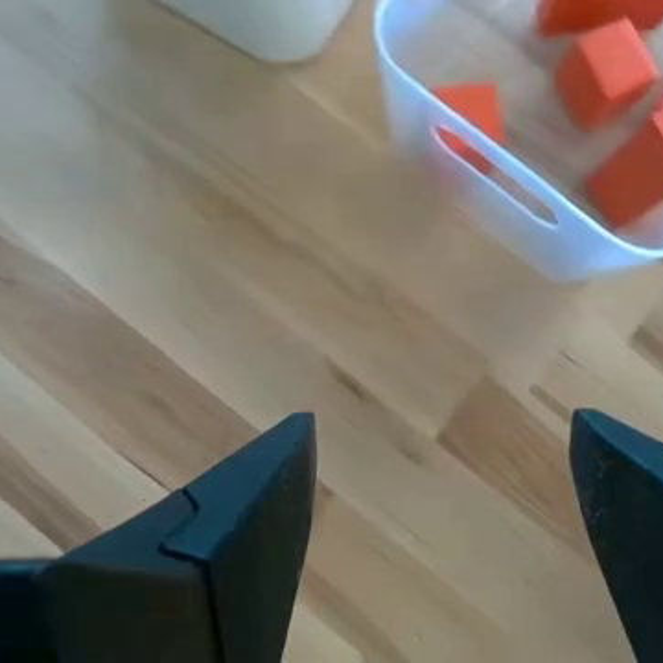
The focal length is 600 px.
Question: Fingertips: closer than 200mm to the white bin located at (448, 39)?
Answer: No

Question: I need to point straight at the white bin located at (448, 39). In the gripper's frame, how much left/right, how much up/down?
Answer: Right: 18mm and up: 89mm

